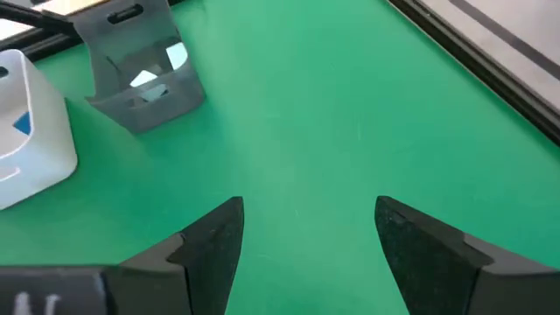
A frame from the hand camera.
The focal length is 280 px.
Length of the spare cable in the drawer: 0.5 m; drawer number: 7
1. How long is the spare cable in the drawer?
0.5 m
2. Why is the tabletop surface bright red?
The surface isn't red; it's green.
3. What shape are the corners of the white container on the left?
The white container's corners are rounded.
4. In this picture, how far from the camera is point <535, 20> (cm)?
151 centimetres
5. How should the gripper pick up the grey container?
Grip one of its walls gently and keep it upright.
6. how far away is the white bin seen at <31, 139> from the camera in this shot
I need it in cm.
31 centimetres
